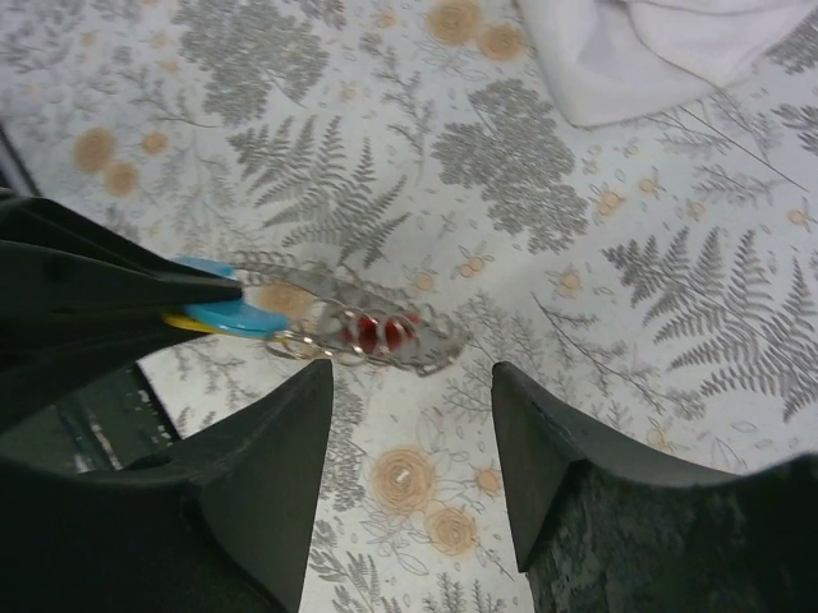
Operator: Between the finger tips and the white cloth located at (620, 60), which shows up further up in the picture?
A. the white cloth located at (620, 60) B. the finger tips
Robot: A.
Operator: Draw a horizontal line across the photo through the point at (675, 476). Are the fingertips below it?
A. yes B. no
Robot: B.
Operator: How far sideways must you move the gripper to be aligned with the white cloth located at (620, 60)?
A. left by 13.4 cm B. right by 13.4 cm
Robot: B.
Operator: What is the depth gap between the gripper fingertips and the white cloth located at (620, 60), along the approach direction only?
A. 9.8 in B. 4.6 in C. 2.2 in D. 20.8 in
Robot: A.
